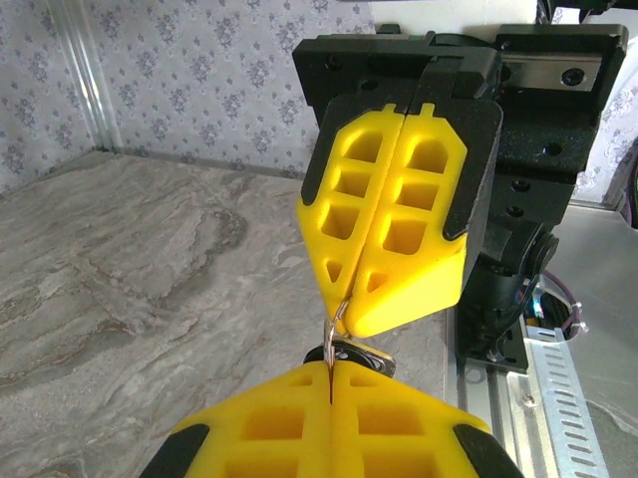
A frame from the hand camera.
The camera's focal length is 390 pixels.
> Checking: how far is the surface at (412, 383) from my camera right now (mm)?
Roughly 377 mm.
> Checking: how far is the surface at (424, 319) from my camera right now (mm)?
Roughly 446 mm.
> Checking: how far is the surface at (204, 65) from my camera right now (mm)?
Roughly 728 mm.
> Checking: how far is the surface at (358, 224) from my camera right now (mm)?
Roughly 108 mm.
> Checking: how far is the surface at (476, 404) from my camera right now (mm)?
Roughly 361 mm.
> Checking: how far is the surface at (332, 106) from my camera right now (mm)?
Roughly 123 mm.
